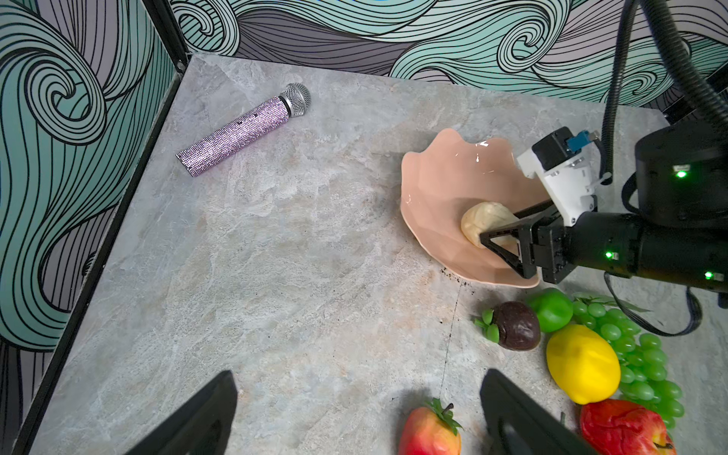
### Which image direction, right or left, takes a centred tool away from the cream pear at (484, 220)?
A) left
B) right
A

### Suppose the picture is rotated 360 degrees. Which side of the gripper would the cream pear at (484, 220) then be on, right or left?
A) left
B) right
B

